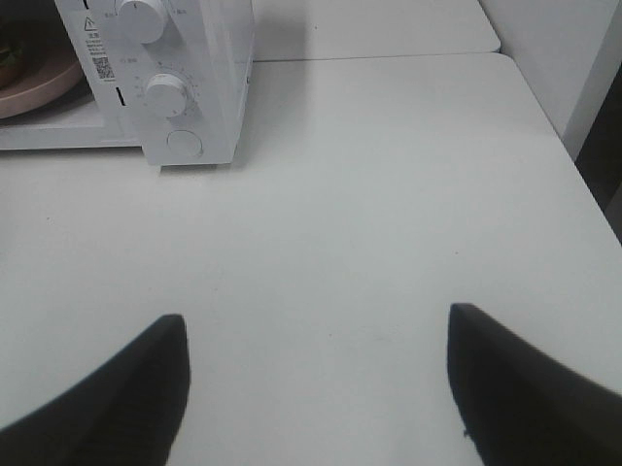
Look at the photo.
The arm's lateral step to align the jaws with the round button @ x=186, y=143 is 118 mm to the left.
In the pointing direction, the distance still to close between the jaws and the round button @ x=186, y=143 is 386 mm.
